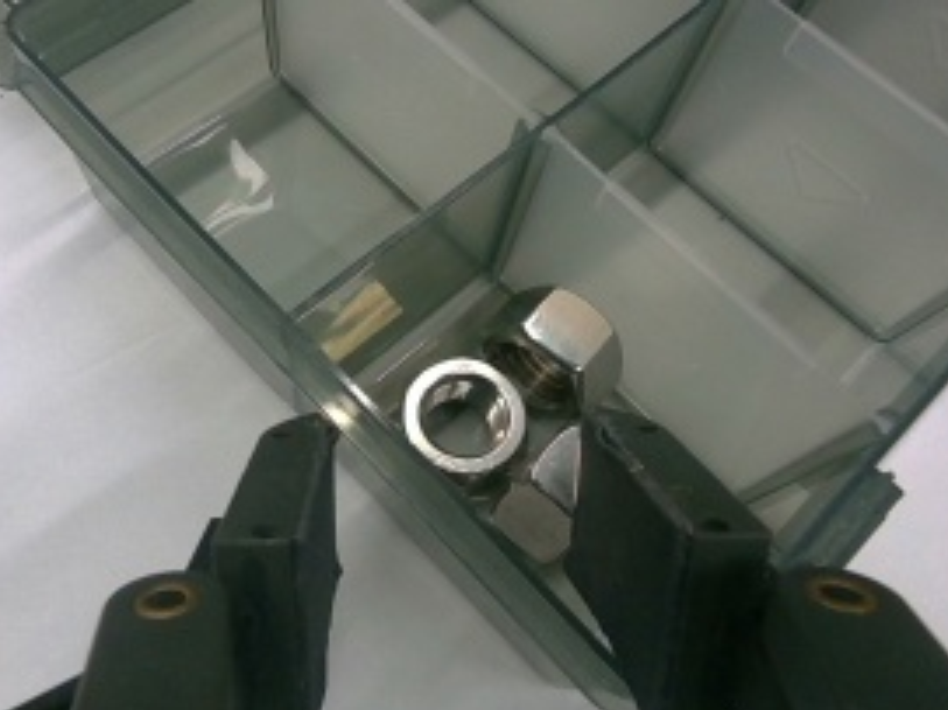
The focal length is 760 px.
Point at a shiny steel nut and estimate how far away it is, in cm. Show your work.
Pixel: (550, 341)
Opposite edges: (517, 385), (597, 312)
Size in the image = √((597 - 517)² + (385 - 312)²) = 108 px
Actual size ≈ 1.7 cm
Distance = focal length · actual size / size in the image = 760 · 1.7 / 108 = 12.0 cm
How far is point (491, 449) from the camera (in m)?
0.13
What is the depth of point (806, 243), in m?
0.15
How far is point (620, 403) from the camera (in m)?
0.13
